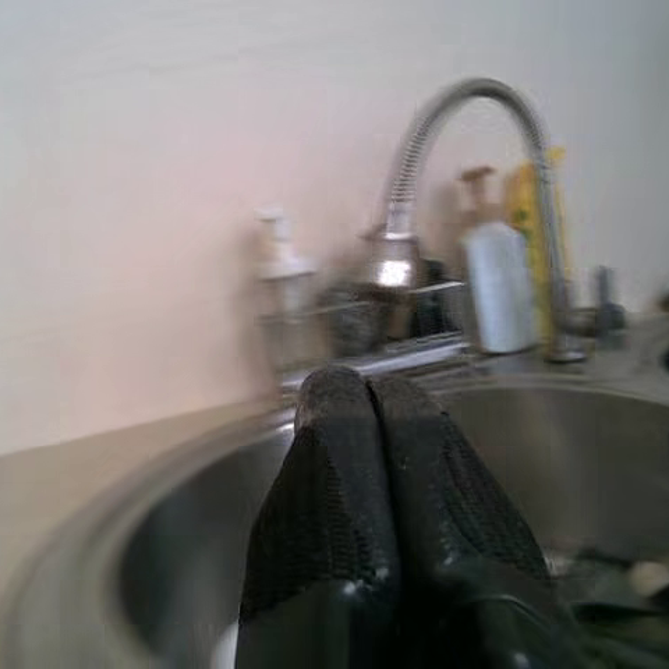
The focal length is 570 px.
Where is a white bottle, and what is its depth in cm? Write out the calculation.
Position in the image: (496, 257)
Endpoints: (480, 169), (513, 352)
Span in pixels = √((513 - 480)² + (352 - 169)²) = 186 px
Actual span ≈ 18.5 cm
Depth = focal length · actual span / span in pixels = 570 · 18.5 / 186 = 56.7 cm
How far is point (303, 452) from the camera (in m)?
0.070
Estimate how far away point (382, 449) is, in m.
0.071
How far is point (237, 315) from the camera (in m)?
0.591
